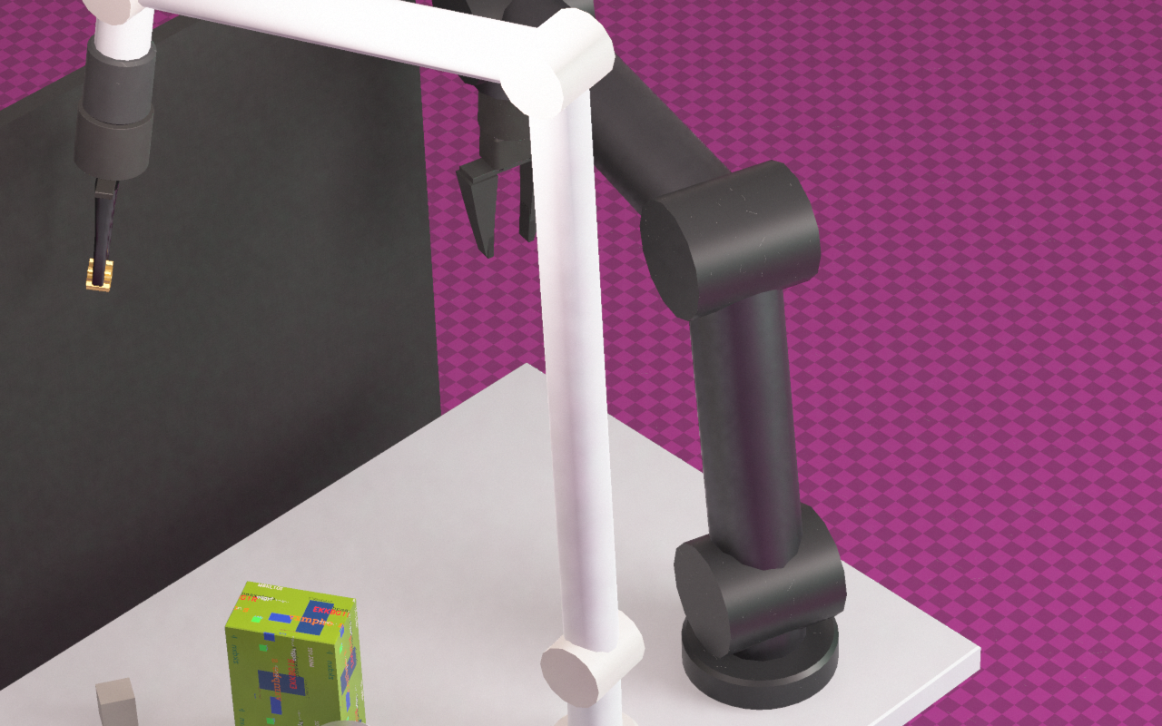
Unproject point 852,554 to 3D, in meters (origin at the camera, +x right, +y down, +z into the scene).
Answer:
(0.325, 0.229, 5.189)

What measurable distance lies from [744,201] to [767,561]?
1.129ft

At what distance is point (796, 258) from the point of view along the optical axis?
3.582 meters

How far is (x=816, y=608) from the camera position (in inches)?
148.05

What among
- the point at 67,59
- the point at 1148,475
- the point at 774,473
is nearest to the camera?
the point at 774,473

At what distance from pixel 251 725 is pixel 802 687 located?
0.480 metres

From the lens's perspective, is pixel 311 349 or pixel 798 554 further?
pixel 311 349

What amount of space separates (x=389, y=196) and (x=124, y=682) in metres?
0.610

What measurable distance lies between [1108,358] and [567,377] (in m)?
2.126

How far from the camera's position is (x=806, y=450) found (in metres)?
5.342

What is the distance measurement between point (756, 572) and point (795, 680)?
112 millimetres

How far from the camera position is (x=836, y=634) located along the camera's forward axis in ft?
12.526

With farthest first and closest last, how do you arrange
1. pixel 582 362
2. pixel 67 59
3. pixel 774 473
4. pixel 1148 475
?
pixel 67 59 → pixel 1148 475 → pixel 774 473 → pixel 582 362

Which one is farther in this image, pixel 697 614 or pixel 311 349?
pixel 311 349

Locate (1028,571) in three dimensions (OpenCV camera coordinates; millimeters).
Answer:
(532, 248, 5156)

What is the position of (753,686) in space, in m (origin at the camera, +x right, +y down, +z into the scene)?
(0.150, 0.282, 3.771)

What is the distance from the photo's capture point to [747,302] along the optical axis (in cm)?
359.6

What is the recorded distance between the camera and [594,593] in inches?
141.44

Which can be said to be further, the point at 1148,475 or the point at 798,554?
the point at 1148,475

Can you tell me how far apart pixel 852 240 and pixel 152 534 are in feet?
5.760

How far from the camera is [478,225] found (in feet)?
13.333

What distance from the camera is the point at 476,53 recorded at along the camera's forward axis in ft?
10.892

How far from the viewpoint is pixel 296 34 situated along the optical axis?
3.466 metres
